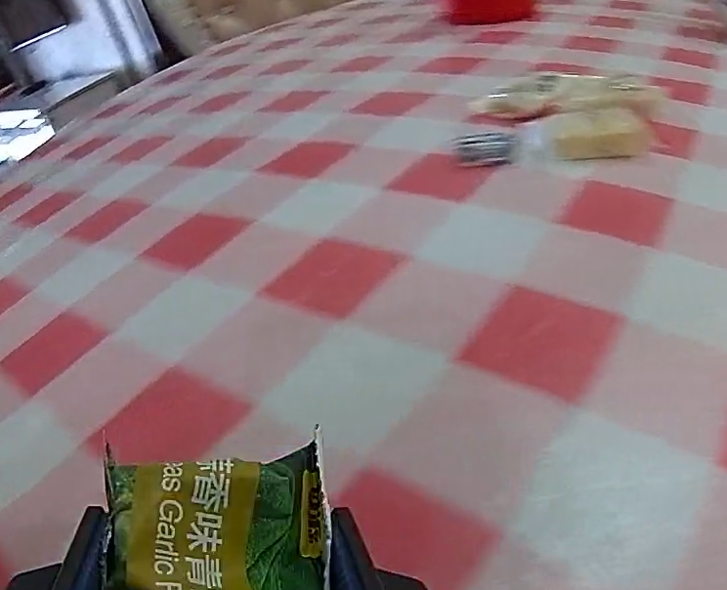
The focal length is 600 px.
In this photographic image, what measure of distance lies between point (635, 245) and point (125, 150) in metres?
0.487

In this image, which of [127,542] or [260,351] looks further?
[260,351]

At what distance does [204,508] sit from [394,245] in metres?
0.225

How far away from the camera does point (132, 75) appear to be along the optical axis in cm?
289.5

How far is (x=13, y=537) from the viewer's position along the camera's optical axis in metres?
0.194

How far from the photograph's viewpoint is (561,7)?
730 millimetres

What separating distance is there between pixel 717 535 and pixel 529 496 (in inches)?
2.60

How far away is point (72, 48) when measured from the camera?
3162mm

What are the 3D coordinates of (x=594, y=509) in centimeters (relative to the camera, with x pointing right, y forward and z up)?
(7.6, 17.2, -6.3)

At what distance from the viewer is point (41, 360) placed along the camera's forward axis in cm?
29.3

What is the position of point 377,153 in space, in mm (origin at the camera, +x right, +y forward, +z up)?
(13, 417, 99)

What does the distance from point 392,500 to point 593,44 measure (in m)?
0.559

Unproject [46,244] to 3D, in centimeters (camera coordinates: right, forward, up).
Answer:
(-24.4, 42.3, 4.5)

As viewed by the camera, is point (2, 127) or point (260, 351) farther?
point (2, 127)

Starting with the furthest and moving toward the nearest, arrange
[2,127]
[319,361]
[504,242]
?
1. [2,127]
2. [504,242]
3. [319,361]

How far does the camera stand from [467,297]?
0.879 feet

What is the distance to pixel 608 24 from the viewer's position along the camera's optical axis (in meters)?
0.629

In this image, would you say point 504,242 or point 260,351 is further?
point 504,242

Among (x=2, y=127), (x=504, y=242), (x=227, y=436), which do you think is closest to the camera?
(x=227, y=436)

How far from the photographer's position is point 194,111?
0.622 meters

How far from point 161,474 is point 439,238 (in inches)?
8.99

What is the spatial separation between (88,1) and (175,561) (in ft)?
11.092

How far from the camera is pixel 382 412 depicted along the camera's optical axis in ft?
0.726
